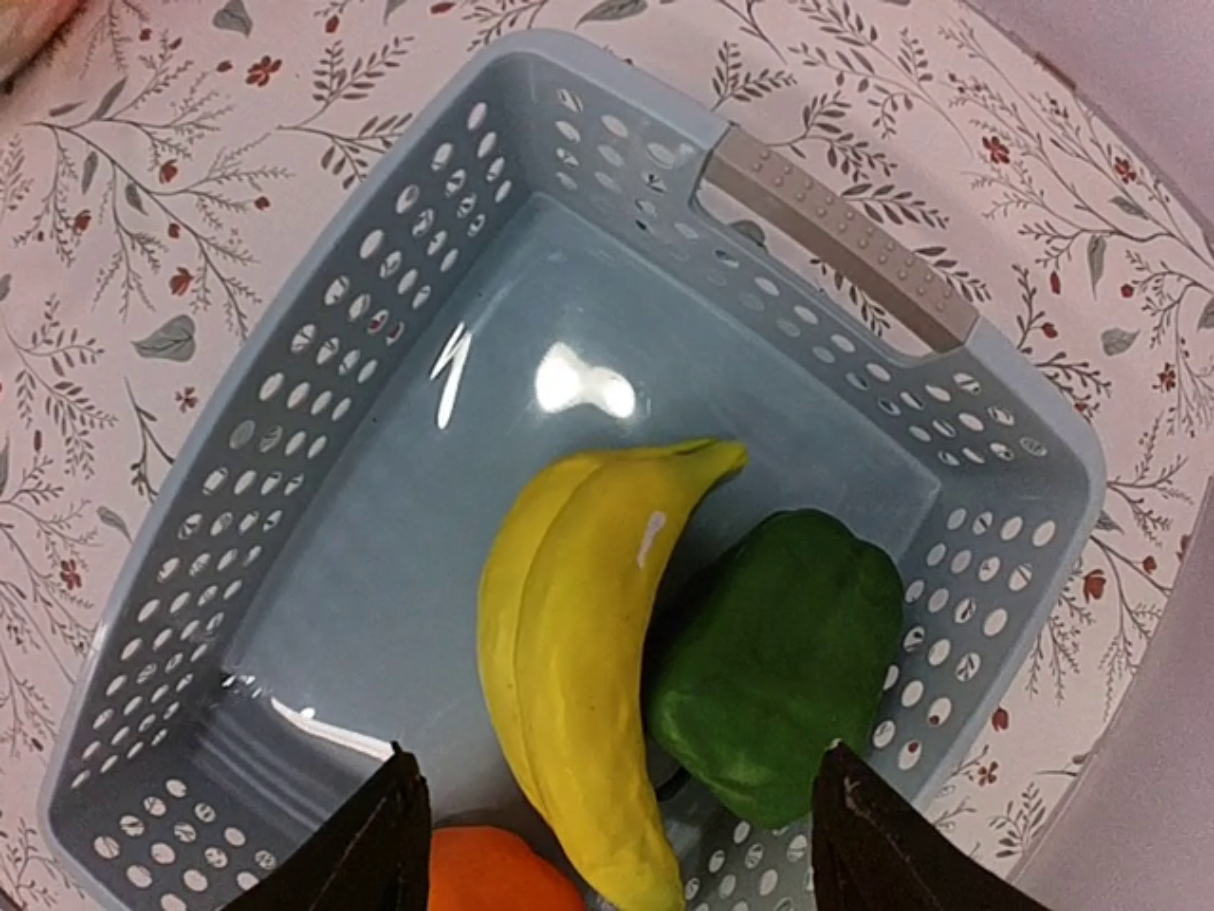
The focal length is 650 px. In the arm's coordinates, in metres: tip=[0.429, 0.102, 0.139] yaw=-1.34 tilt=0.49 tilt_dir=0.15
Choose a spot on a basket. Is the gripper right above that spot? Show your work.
Basket: at (289, 631)
Spot straight below the gripper: (605, 676)
Offset right in the picture ~ -0.115 m
Offset up in the picture ~ -0.005 m (measured parallel to the ground, though from here the point appears above the landing spot)
Picture right, in the arm's axes = (cos(yaw), sin(yaw)) = (cos(-1.34), sin(-1.34)) = (0.229, -0.973)
Picture up, in the arm's axes = (-sin(yaw), cos(yaw)) = (0.973, 0.229)
Move = offset right * picture right + offset up * picture up = -0.115 * (0.229, -0.973) + (-0.005) * (0.973, 0.229) = (-0.031, 0.111) m
New position = tip + move = (0.429, 0.102) + (-0.031, 0.111) = (0.398, 0.213) m
Length of the move = sqrt((-0.031)**2 + 0.111**2) = 0.115 m
Lined up (within 0.02 m)? 0.115 >= 0.02, so no
